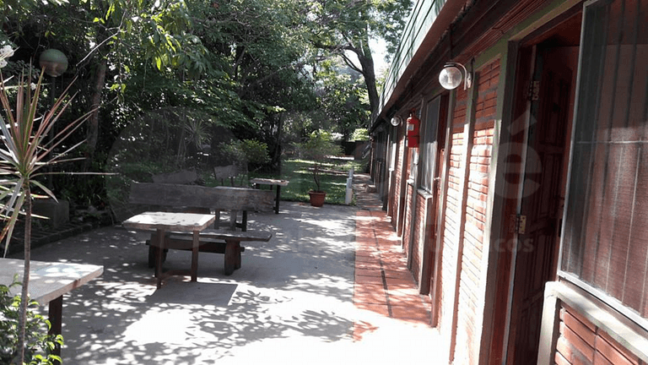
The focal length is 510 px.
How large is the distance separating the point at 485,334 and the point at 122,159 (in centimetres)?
892

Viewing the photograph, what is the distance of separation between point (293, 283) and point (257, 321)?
1371mm

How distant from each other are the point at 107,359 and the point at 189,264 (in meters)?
2.96

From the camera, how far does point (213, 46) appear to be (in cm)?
1438

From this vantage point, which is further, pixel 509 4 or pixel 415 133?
pixel 415 133

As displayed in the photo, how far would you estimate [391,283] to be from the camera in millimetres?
6176

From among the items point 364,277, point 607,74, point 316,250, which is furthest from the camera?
point 316,250

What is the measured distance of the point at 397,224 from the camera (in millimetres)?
9625

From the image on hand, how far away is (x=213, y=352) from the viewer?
3.86 m

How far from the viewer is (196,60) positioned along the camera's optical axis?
219 inches

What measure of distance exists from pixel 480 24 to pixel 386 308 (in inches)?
116

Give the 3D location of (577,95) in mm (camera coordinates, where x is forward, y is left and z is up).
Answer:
(1989, -983, 335)

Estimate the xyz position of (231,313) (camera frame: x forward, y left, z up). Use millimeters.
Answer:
(4809, 866, -1221)

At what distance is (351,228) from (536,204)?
7085 millimetres

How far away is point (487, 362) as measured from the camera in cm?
313

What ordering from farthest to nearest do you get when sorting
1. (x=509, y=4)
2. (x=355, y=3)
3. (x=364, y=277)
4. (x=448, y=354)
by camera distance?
1. (x=355, y=3)
2. (x=364, y=277)
3. (x=448, y=354)
4. (x=509, y=4)

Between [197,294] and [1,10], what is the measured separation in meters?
3.47

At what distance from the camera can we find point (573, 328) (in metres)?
1.95

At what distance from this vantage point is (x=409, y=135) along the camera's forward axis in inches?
289

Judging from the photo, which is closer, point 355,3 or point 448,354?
point 448,354

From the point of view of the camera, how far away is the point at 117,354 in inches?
146

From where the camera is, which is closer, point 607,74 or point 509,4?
point 607,74

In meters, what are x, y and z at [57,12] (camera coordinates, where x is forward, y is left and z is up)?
(7.31, 3.79, 2.42)
